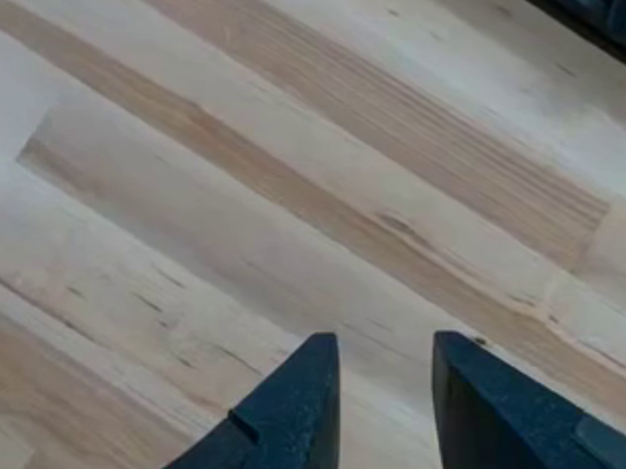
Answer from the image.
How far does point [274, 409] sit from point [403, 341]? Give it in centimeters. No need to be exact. 21 centimeters
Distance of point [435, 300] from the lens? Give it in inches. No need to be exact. 11 inches
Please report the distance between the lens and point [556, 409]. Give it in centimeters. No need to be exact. 8 centimeters
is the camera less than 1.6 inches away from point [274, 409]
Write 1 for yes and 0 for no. 0
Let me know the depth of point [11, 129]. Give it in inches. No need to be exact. 11 inches
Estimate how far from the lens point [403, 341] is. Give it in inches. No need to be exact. 11 inches
